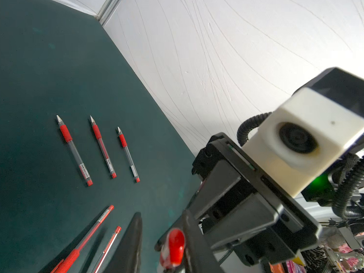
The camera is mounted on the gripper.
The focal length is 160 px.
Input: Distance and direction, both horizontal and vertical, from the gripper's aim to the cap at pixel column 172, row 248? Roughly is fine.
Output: Right by 5mm, down by 2mm.
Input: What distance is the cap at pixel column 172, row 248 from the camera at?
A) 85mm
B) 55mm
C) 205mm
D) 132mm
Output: A
